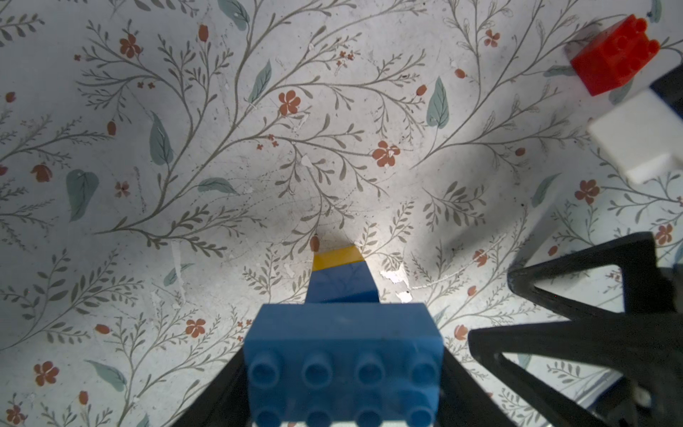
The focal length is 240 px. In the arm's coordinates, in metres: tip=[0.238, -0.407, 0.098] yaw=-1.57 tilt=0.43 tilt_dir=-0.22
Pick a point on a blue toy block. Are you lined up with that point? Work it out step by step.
Blue toy block: at (344, 354)
Spot straight below the gripper: (341, 348)
Error right in the picture ≈ -0.002 m
Error up in the picture ≈ 0.013 m (as if seen from straight overhead; perspective puts the point's pixel below the landing spot)
Picture right, in the arm's axes = (cos(yaw), sin(yaw)) = (cos(-1.57), sin(-1.57)) = (0.001, -1.000)
Picture up, in the arm's axes = (-sin(yaw), cos(yaw)) = (1.000, 0.001)
Move = error right × picture right + error up × picture up = -0.002 × (0.001, -1.000) + 0.013 × (1.000, 0.001) = (0.013, 0.002) m
New position = tip + move = (0.238, -0.407) + (0.013, 0.002) = (0.251, -0.405) m
Length of the move = √(0.013² + 0.002²) = 0.013 m
Lined up (within 0.02 m)? 0.013 < 0.02, so yes
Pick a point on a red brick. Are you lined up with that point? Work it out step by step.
Red brick: at (617, 56)
Spot straight below the gripper: (341, 348)
Error right in the picture ≈ 0.194 m
Error up in the picture ≈ 0.146 m
Picture right, in the arm's axes = (cos(yaw), sin(yaw)) = (cos(-1.57), sin(-1.57)) = (0.001, -1.000)
Picture up, in the arm's axes = (-sin(yaw), cos(yaw)) = (1.000, 0.001)
Move = error right × picture right + error up × picture up = 0.194 × (0.001, -1.000) + 0.146 × (1.000, 0.001) = (0.146, -0.194) m
New position = tip + move = (0.238, -0.407) + (0.146, -0.194) = (0.384, -0.601) m
Length of the move = √(0.146² + (-0.194)²) = 0.243 m
Lined up (within 0.02 m)? 0.243 ≥ 0.02, so no
